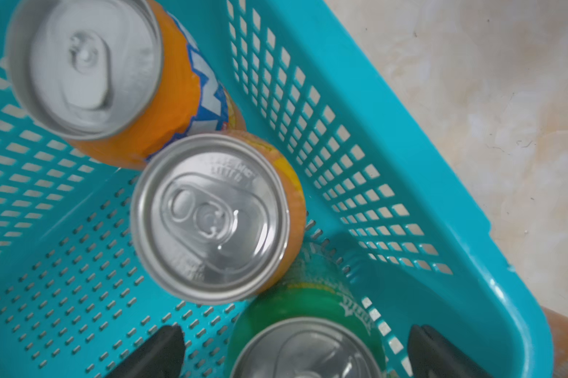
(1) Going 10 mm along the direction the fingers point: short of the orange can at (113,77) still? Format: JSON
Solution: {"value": true}
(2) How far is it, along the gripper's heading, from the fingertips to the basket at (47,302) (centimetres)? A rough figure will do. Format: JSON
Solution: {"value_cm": 8}
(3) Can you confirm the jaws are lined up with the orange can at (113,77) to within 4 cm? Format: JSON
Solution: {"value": false}
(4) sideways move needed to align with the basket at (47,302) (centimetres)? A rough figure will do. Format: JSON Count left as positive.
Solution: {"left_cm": 20}
